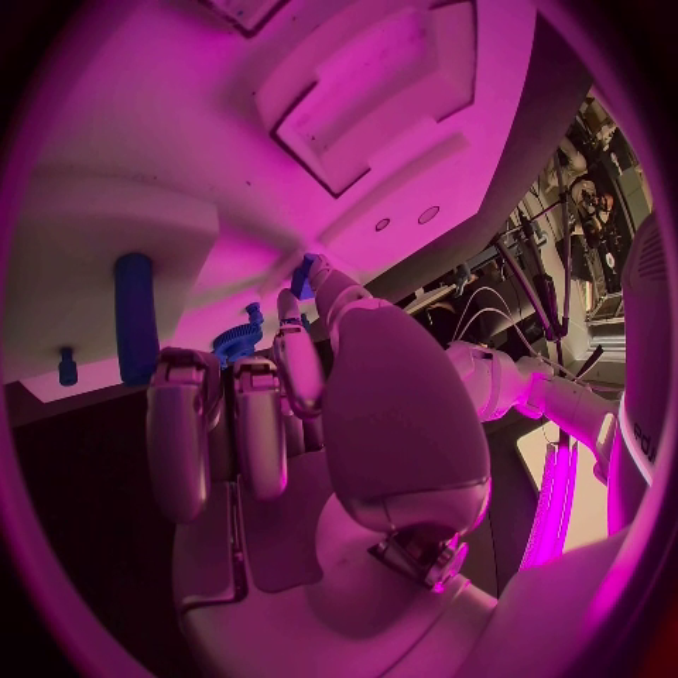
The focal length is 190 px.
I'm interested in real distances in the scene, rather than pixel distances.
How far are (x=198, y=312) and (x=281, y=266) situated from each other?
7.4 centimetres

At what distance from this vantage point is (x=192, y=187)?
0.053m

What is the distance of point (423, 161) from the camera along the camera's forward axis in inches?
3.48

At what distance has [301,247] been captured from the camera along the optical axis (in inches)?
5.02

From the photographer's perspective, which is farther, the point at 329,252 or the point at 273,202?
the point at 329,252

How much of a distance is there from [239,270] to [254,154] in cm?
6.9

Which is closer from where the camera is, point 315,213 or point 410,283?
point 315,213

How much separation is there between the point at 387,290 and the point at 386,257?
0.182 meters

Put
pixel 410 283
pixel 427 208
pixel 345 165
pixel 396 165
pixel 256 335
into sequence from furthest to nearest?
1. pixel 410 283
2. pixel 256 335
3. pixel 427 208
4. pixel 396 165
5. pixel 345 165

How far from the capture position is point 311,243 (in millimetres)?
129

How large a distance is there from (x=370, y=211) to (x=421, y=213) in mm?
58

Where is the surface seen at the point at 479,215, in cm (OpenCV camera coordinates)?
(21.0, -14.2, 20.6)

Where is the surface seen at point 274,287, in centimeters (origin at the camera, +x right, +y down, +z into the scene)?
(-4.7, -3.2, 14.4)

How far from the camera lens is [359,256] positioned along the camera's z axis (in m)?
0.163

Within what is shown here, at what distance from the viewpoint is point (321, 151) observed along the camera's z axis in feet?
0.223

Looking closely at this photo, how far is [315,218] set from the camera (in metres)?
0.107

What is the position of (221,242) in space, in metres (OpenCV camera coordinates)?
(-0.060, -0.041, 0.086)

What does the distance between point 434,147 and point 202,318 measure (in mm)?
195

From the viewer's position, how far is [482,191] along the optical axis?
143 millimetres

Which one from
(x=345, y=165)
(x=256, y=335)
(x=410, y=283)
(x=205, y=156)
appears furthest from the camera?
(x=410, y=283)

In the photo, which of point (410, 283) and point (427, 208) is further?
point (410, 283)

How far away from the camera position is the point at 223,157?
5.1 centimetres

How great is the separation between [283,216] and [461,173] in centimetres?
13.4
